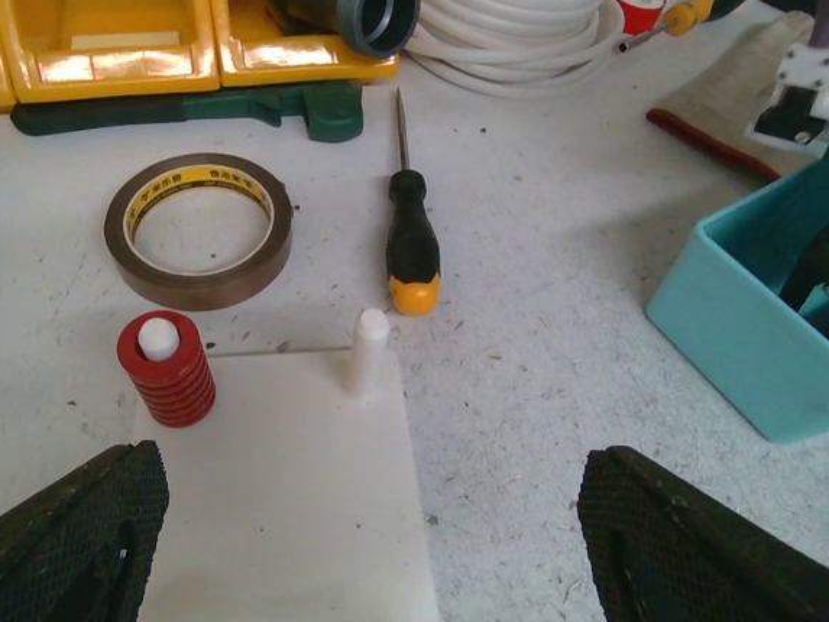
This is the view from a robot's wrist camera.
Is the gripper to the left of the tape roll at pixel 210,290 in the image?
No
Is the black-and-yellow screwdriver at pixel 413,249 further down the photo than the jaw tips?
No
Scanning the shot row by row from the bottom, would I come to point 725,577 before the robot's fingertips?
Yes
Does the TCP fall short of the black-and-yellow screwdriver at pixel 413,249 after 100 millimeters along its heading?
Yes
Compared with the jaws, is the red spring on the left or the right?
Left
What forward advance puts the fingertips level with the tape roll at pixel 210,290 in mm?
180 millimeters
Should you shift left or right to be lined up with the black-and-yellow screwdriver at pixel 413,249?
Right
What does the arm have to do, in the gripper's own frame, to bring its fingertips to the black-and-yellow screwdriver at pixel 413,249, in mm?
Right 17 millimeters; down 41 millimeters; forward 204 millimeters
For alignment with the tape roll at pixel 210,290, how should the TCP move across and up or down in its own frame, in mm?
Left 85 millimeters; down 54 millimeters
